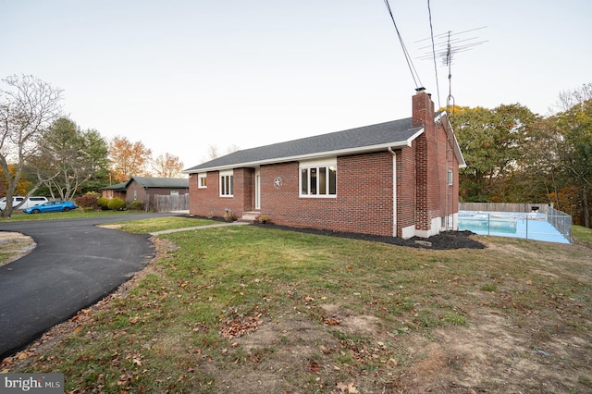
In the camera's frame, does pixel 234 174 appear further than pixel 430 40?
Yes

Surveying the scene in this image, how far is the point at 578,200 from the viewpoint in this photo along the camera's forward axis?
25.5 m

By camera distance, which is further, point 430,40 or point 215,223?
point 215,223

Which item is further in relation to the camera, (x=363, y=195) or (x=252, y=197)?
(x=252, y=197)

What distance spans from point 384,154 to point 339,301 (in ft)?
23.8

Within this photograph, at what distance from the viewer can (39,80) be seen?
22094 mm

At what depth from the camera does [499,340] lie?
3.35 meters

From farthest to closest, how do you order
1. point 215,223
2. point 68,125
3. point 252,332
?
point 68,125
point 215,223
point 252,332

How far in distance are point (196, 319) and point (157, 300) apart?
4.16ft

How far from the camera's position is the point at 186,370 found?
106 inches

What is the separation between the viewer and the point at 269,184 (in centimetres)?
1445

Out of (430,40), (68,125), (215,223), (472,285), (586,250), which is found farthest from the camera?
(68,125)

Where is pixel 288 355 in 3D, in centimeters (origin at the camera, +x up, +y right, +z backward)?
(-184, -9, -294)

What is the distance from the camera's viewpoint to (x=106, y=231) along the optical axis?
509 inches

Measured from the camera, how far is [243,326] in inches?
142

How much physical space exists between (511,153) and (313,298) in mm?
37259

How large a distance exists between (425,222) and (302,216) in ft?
18.4

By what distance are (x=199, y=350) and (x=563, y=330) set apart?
5.07 m

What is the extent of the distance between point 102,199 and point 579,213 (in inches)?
1987

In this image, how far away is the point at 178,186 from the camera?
3453cm

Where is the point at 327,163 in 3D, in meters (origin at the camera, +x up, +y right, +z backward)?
(1.58, 1.49, -11.84)

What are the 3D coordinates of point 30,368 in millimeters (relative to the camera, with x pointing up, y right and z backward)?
(-1893, -2924, -2797)

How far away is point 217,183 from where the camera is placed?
1798cm
